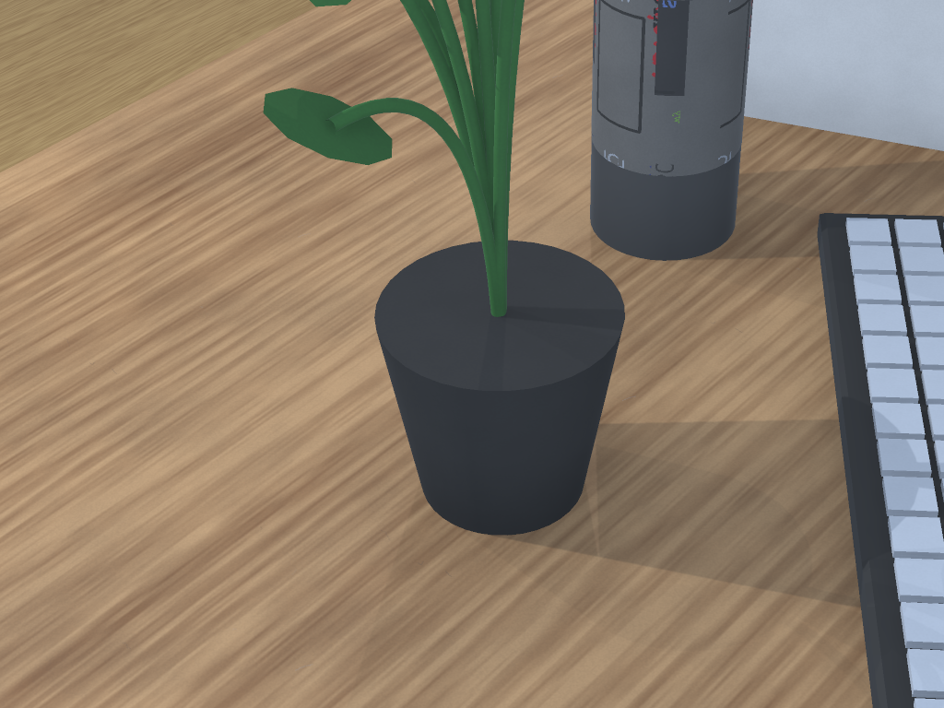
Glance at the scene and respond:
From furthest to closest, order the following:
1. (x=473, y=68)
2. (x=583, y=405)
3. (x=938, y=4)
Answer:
(x=938, y=4) → (x=583, y=405) → (x=473, y=68)

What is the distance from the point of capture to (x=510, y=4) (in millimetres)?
475

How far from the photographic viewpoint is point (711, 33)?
655 millimetres

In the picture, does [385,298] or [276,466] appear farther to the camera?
[276,466]

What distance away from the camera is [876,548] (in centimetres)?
56.6

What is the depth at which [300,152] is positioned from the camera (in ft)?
2.583

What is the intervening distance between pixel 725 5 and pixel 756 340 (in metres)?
0.125

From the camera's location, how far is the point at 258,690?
1.786 feet

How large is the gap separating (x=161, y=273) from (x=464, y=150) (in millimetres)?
237

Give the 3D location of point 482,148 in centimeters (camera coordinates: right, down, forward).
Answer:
(0.3, -6.1, 53.0)

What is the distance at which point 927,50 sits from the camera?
2.459 ft

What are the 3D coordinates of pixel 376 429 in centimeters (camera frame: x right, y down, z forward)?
(-3.4, 2.7, 63.9)

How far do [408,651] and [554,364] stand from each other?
0.100m

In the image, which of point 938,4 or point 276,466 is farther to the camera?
point 938,4

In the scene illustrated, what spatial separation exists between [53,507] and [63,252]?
155mm

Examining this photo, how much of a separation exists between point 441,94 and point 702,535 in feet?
1.007

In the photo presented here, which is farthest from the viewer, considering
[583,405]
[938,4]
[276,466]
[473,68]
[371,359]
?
[938,4]

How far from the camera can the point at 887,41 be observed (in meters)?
0.754

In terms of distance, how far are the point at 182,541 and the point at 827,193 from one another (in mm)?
319

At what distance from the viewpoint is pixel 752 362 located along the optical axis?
66.3 centimetres

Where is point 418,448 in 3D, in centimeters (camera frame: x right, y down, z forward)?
(-1.8, 3.1, 58.4)

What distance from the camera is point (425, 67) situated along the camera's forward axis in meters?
0.844
